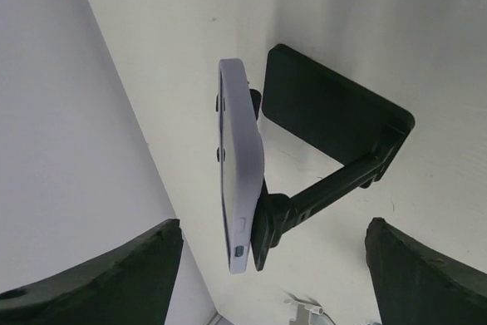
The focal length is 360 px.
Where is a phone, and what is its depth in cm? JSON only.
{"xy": [239, 155], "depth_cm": 16.0}
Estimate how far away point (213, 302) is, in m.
0.99
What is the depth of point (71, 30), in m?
0.39
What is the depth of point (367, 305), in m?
0.45
